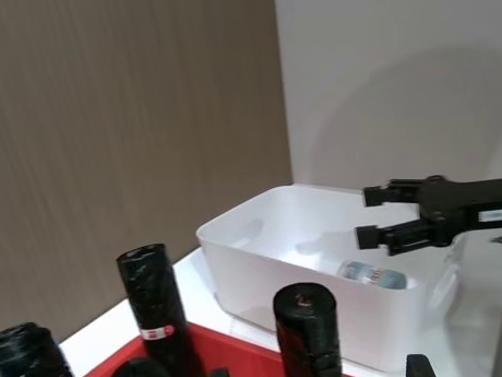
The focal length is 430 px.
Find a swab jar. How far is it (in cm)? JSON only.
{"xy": [373, 273], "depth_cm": 61.8}
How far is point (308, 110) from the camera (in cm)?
90.8
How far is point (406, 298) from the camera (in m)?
0.398
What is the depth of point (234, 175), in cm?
81.6
